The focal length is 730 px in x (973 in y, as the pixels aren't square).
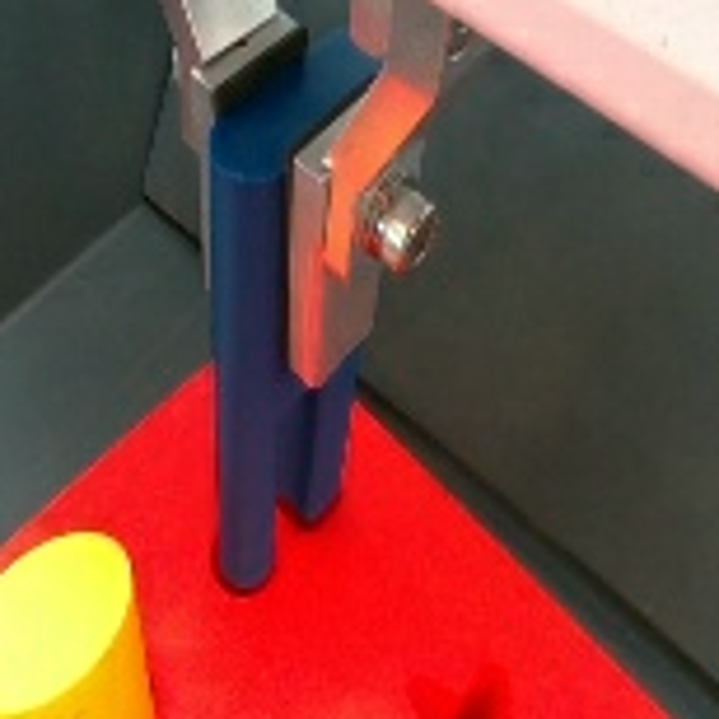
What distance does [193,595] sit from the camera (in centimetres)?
18.8

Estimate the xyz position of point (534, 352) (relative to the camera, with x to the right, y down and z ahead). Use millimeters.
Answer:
(61, -1, 272)

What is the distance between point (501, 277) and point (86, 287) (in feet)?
0.563

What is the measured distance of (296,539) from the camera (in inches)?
7.97

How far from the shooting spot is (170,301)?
0.309 meters

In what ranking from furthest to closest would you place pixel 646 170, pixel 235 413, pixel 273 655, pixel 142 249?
1. pixel 142 249
2. pixel 646 170
3. pixel 273 655
4. pixel 235 413

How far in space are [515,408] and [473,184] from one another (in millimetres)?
64

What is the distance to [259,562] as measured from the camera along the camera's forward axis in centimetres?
18.4

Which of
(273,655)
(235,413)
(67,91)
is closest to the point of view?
(235,413)

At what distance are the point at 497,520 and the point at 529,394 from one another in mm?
36

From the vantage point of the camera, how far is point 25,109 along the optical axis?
0.279 metres

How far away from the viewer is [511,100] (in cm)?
27.6

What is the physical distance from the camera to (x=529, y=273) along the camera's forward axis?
27.3cm

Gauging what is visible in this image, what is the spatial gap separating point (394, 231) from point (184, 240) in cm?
22.8

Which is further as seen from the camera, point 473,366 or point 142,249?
point 142,249

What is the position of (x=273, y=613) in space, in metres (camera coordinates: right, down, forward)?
(-0.023, 0.051, 0.190)

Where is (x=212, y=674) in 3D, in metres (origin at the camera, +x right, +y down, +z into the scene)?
(-0.037, 0.060, 0.178)

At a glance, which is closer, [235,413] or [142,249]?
[235,413]

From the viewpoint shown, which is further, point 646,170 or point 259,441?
point 646,170

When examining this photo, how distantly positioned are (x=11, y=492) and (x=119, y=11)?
159 mm

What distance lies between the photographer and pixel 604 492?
0.859 ft

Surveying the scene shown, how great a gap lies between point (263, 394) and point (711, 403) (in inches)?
6.54

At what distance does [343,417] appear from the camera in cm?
18.7
